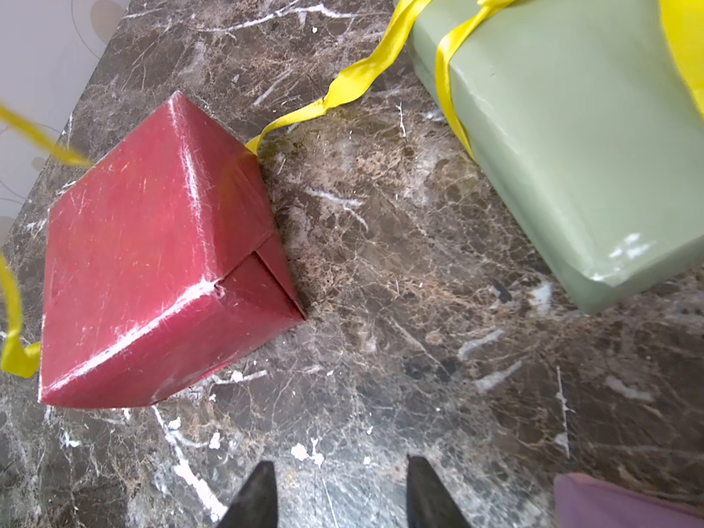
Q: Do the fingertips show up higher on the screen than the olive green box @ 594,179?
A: no
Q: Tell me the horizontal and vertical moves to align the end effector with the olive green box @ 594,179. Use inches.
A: right by 3.1 inches; up by 2.6 inches
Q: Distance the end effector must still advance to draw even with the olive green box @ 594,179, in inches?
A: about 1.9 inches
